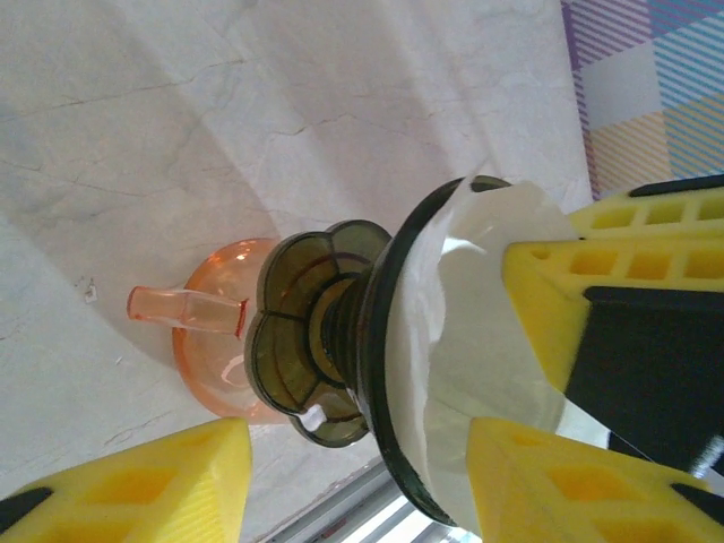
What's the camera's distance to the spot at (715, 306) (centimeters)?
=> Roughly 7.9 cm.
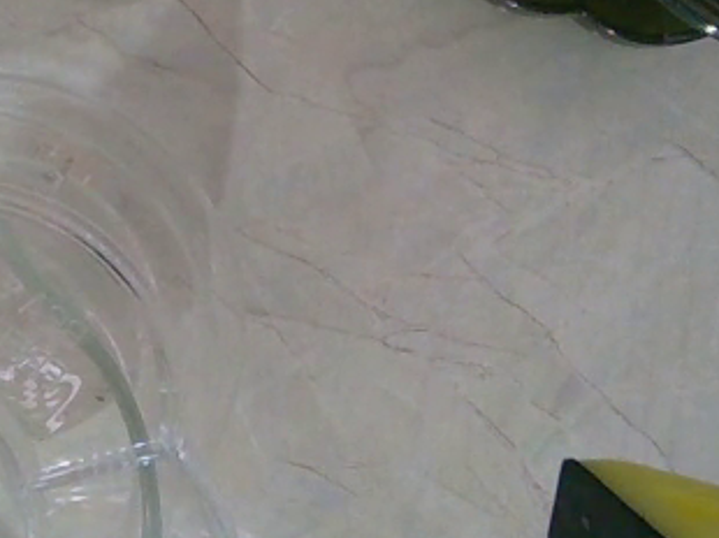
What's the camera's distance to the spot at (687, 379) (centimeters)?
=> Roughly 23.0 cm.
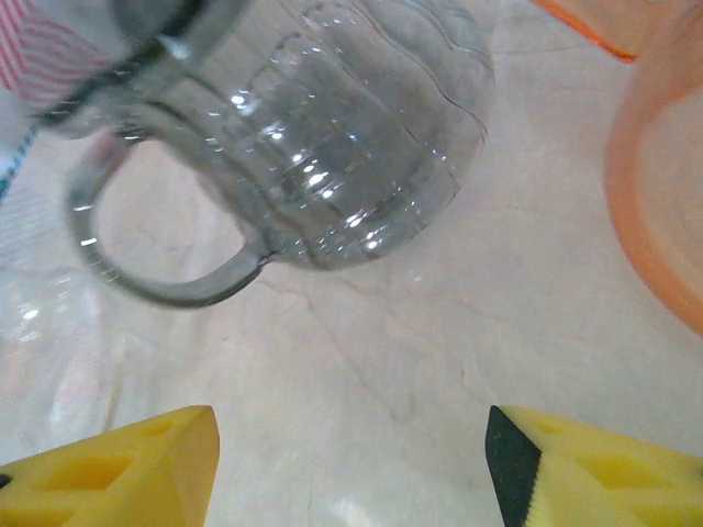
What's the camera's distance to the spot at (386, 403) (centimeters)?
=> Roughly 14.0 cm.
